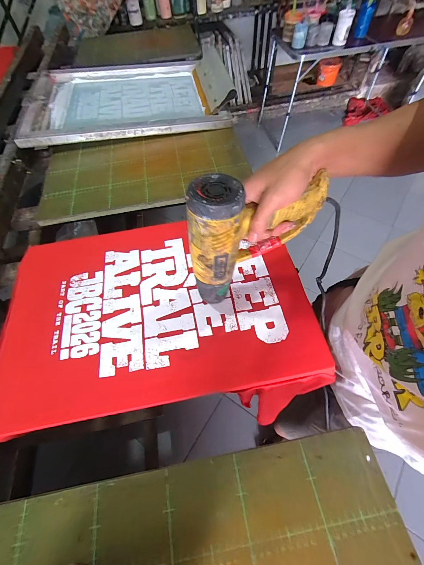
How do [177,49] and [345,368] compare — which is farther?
[177,49]

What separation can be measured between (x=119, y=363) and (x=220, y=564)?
0.305 meters

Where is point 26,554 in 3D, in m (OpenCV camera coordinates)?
(-0.246, 0.360, 0.317)

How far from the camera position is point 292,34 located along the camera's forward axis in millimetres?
1740

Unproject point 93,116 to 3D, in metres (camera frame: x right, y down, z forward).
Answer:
(-0.413, -0.574, 0.839)

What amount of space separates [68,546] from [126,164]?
2.708ft

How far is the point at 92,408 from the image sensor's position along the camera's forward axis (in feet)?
1.312

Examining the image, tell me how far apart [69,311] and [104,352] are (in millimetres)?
123

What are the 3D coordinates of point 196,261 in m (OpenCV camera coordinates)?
(-0.022, -0.030, 0.346)

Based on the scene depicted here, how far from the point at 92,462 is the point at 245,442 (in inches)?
27.70

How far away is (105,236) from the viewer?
591 mm

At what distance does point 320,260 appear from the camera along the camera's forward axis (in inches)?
60.39

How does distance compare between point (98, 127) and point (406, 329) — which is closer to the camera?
point (406, 329)

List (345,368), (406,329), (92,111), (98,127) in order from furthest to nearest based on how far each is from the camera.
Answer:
(92,111) > (98,127) > (345,368) > (406,329)

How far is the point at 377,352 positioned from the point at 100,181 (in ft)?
2.541

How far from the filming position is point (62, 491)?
35.0cm

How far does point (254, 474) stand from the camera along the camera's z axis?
34.8 cm

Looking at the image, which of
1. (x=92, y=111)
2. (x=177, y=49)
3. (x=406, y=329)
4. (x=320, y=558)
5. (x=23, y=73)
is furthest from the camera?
(x=177, y=49)

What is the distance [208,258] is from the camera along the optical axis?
32.9 cm

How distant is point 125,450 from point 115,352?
944mm

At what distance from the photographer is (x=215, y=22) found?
6.586 feet

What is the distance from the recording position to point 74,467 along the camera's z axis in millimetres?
985

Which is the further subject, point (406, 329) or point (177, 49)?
point (177, 49)
